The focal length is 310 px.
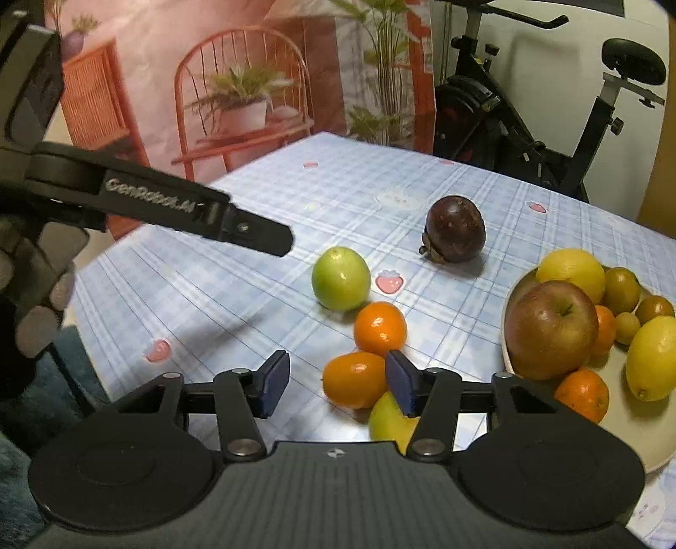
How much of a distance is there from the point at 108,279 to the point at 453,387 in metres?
0.386

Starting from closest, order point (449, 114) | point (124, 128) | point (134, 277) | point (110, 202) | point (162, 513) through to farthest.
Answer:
1. point (162, 513)
2. point (110, 202)
3. point (134, 277)
4. point (124, 128)
5. point (449, 114)

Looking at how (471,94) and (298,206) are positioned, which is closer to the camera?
(298,206)

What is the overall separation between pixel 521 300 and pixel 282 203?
31.0 centimetres

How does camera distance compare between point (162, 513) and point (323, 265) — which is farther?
point (323, 265)

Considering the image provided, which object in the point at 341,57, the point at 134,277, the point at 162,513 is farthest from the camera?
the point at 341,57

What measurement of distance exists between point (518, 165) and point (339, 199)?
2.887 feet

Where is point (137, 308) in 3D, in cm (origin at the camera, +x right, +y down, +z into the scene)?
(-19.7, 2.8, 27.0)

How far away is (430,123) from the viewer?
105.8cm

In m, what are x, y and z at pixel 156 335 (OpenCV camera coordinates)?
(-0.157, 0.048, 0.242)

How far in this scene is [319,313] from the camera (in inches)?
9.76

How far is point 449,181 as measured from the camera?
41.1 centimetres

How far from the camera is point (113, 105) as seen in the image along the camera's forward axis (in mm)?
592

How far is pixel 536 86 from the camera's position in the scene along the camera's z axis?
2.903 ft

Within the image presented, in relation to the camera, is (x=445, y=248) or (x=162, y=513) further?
(x=445, y=248)

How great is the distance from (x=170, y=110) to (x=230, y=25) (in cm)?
28.9

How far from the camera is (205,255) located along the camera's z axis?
32.4 centimetres

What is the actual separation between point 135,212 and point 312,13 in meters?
0.947

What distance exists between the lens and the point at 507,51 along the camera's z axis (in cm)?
90.6

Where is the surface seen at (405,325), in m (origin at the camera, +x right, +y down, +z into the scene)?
(0.045, 0.030, 0.201)

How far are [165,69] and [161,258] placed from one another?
0.653m

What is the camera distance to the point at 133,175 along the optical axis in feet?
0.312

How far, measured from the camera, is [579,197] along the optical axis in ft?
2.500
